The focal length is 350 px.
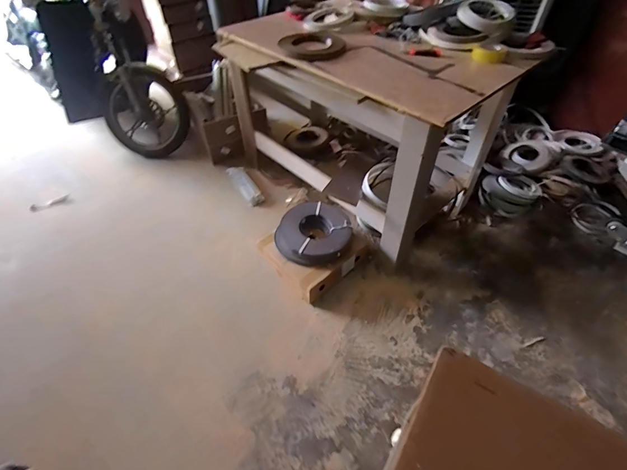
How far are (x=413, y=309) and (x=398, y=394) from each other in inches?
14.71

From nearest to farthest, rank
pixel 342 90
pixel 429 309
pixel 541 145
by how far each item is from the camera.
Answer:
pixel 342 90 < pixel 429 309 < pixel 541 145

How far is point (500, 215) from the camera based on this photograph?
190.5cm

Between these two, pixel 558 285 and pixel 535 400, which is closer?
pixel 535 400

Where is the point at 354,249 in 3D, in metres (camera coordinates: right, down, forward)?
(0.188, 0.069, 1.614)

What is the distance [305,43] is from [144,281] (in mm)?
1426

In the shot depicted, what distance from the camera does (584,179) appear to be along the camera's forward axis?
1.963 m

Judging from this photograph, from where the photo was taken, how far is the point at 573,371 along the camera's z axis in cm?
130.6

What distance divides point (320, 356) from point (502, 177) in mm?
1495

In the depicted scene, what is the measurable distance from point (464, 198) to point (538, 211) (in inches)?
17.00

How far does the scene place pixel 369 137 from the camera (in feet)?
7.773

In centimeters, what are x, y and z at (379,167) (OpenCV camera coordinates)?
(33.6, -34.4, 176.6)

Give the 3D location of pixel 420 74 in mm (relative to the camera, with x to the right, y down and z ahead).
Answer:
(401, -600, 1306)

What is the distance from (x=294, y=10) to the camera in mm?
1963

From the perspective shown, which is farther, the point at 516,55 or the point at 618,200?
the point at 618,200

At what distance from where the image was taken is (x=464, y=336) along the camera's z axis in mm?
1445

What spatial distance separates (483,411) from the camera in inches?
29.40

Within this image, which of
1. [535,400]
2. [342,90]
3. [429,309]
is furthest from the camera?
[429,309]

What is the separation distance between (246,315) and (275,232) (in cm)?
42.2

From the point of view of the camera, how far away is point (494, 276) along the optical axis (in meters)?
1.615

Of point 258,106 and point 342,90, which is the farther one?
point 258,106

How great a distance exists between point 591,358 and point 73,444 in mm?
1982

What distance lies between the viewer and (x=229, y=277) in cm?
164.0
